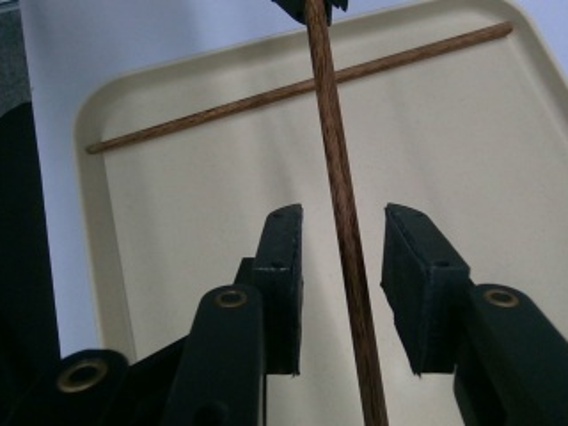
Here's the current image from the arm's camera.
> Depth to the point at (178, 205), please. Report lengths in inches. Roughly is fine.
8
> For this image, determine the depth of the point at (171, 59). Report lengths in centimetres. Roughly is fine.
22
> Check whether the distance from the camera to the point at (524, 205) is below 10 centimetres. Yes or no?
no
